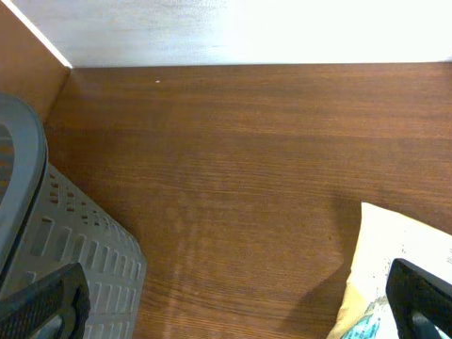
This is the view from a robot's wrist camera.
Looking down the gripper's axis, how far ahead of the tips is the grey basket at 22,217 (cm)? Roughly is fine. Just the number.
7
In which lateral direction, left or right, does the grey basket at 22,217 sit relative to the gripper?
left
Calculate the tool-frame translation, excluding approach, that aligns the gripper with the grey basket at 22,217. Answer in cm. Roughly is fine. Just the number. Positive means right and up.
-12, -3
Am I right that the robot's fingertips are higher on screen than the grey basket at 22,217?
no
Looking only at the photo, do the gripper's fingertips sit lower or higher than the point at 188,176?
lower
